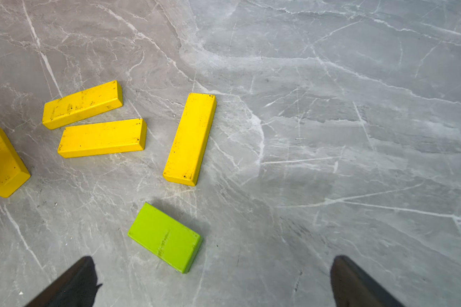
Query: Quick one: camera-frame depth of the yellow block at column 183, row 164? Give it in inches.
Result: around 8.8 in
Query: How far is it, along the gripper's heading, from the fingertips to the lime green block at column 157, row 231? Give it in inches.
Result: around 3.2 in
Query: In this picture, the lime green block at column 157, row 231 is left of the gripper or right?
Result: left
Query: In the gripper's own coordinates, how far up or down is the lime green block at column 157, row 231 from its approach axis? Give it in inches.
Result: down: 2.7 in
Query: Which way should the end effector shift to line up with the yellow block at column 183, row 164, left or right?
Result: left
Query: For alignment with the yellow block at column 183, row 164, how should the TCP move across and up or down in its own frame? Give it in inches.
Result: left: 1.2 in, down: 1.5 in
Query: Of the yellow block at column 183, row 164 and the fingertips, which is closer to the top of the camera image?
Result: the yellow block at column 183, row 164
